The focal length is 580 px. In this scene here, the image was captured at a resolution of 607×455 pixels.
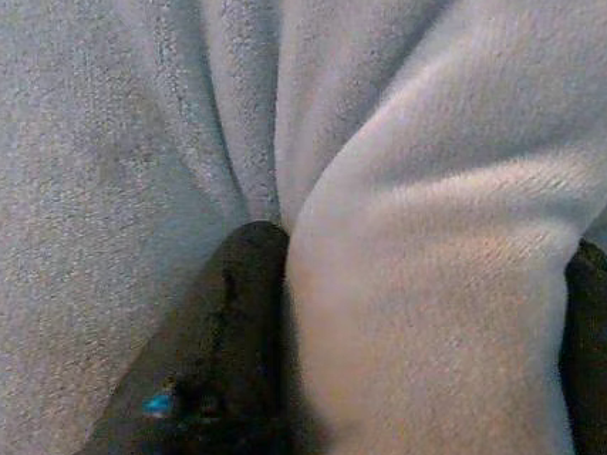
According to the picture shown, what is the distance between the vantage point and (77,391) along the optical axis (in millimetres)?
86

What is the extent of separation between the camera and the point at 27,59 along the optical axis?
3.47 inches

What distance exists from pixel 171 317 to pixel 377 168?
33 mm

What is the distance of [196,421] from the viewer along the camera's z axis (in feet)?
0.210

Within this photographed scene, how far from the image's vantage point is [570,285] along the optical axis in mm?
74

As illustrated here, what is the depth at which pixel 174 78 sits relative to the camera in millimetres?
92

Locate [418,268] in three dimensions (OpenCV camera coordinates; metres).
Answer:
(0.014, 0.005, 0.070)

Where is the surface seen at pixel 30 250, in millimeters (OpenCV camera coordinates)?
(-39, 3, 87)

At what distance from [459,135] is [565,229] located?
0.059 ft

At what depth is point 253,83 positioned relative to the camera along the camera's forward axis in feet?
0.301

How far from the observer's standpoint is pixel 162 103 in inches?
3.66

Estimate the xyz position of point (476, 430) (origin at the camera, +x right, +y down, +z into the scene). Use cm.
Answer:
(1.9, 2.2, 6.3)

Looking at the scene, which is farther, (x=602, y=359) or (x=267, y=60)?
(x=267, y=60)

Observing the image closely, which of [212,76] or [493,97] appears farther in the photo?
[212,76]

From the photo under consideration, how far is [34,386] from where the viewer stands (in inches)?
3.39

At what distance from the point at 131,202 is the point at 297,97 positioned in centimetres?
3.1

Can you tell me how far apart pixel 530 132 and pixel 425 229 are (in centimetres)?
1.8

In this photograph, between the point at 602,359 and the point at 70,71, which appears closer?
the point at 602,359

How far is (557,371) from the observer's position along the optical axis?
68mm

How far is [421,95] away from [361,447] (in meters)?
0.044

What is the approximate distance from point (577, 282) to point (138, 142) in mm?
69
